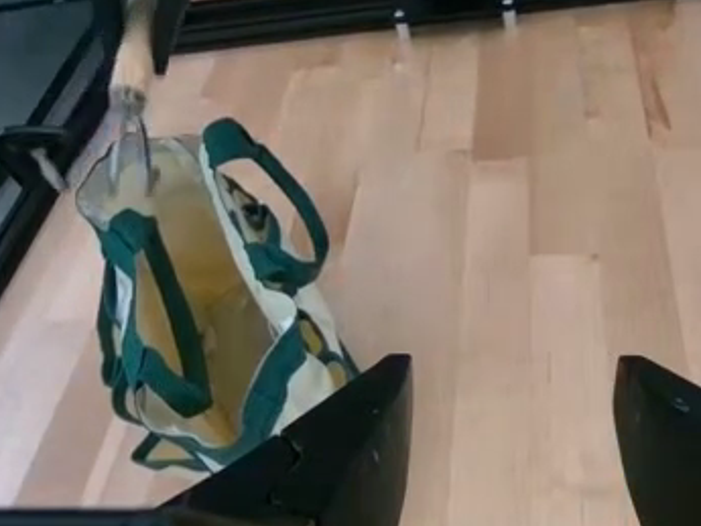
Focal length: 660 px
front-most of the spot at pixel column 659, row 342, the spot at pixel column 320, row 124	the spot at pixel column 659, row 342
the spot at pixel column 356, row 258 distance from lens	20 inches
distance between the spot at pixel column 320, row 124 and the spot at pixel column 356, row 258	7 inches
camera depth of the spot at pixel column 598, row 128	20 inches
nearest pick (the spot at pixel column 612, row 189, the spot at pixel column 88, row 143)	the spot at pixel column 612, row 189
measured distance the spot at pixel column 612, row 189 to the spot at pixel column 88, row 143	20 inches
